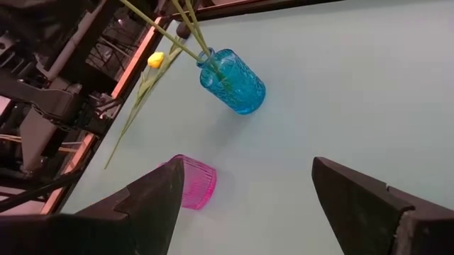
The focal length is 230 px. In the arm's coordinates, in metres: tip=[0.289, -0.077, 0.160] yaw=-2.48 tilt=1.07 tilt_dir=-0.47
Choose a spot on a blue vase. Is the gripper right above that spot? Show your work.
Blue vase: at (229, 80)
Going straight down, the gripper lands at: (350, 220)
Gap right in the picture ≈ -0.087 m
Gap up in the picture ≈ 0.176 m
Picture right, in the arm's axes = (cos(yaw), sin(yaw)) = (cos(-2.48), sin(-2.48)) = (-0.789, -0.614)
Picture up, in the arm's axes = (-sin(yaw), cos(yaw)) = (0.614, -0.789)
Move = gap right × picture right + gap up × picture up = -0.087 × (-0.789, -0.614) + 0.176 × (0.614, -0.789) = (0.177, -0.085) m
New position = tip + move = (0.289, -0.077) + (0.177, -0.085) = (0.466, -0.162) m
Length of the move = √(0.177² + (-0.085)²) = 0.196 m
Lined up (within 0.02 m)? 0.196 ≥ 0.02, so no
